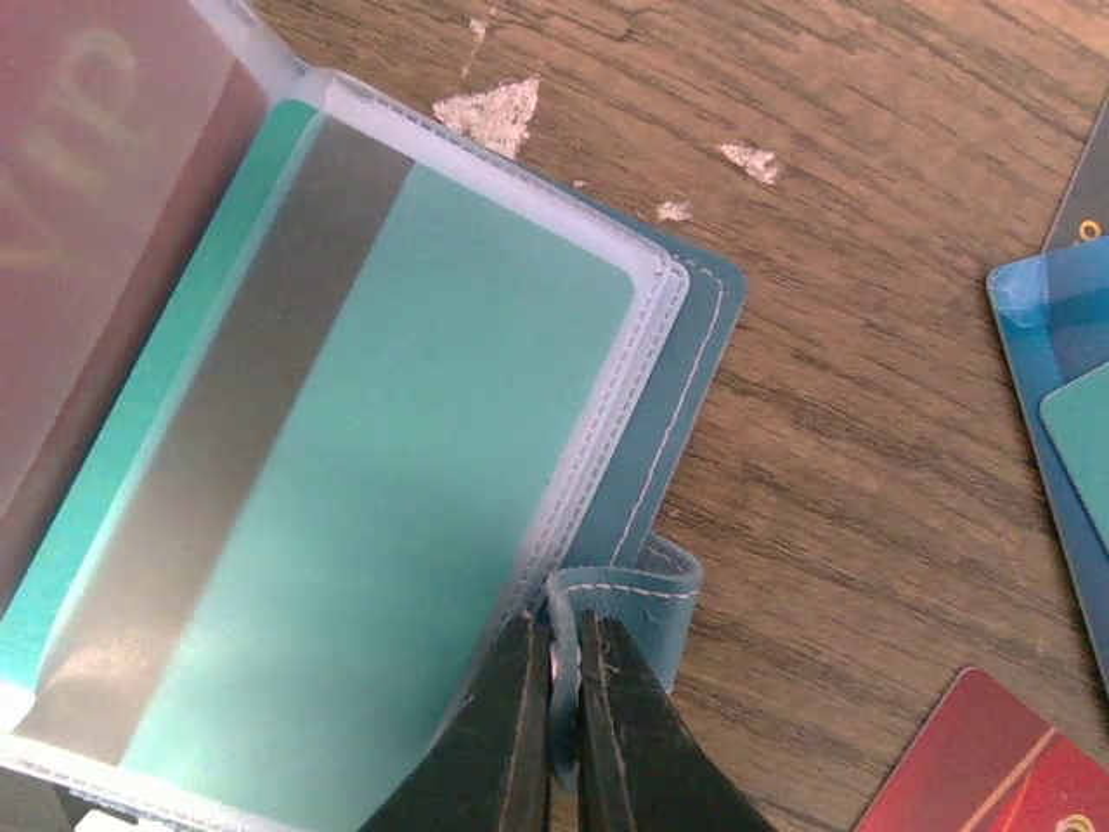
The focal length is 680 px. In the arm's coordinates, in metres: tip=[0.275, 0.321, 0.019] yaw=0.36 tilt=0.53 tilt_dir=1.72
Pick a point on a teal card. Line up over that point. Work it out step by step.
Teal card: at (1071, 411)
Going straight down, the gripper lands at: (562, 660)
Offset right in the picture: about 0.086 m
Offset up in the picture: about 0.037 m
Picture right, in the arm's axes = (cos(yaw), sin(yaw)) = (cos(0.36), sin(0.36)) = (0.936, 0.352)
Picture up, in the arm's axes = (-sin(yaw), cos(yaw)) = (-0.352, 0.936)
Move = offset right * picture right + offset up * picture up = 0.086 * (0.936, 0.352) + 0.037 * (-0.352, 0.936) = (0.067, 0.065) m
Target = tip + move = (0.275, 0.321) + (0.067, 0.065) = (0.342, 0.386) m
Length of the move = sqrt(0.067^2 + 0.065^2) = 0.093 m
Lined up before moving (within 0.02 m)? 0.093 >= 0.02, so no
